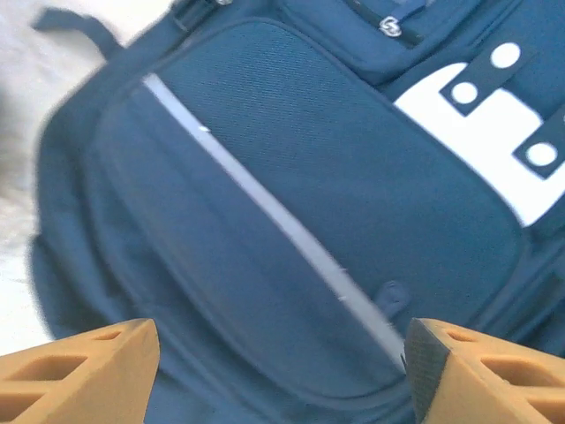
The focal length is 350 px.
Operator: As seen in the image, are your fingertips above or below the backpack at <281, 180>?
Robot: below
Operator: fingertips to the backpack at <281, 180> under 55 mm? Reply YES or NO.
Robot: NO
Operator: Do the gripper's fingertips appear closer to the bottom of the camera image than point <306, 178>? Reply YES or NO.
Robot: YES
